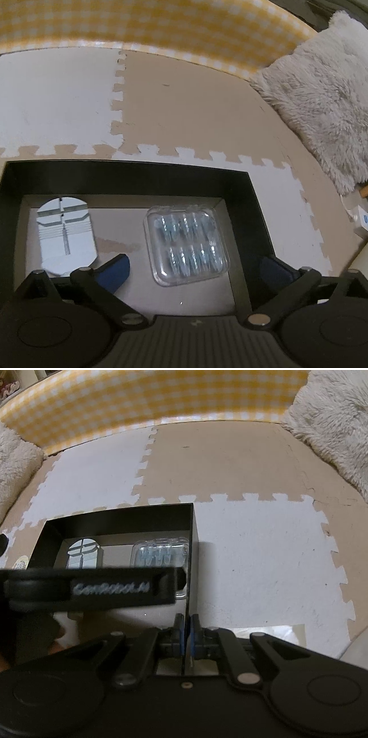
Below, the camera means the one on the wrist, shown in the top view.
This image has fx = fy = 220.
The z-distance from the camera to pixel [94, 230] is 0.176 m.
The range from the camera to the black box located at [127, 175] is 0.162 m.
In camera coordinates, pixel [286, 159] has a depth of 0.356 m.
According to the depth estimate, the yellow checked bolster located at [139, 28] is 0.346 m from the camera.
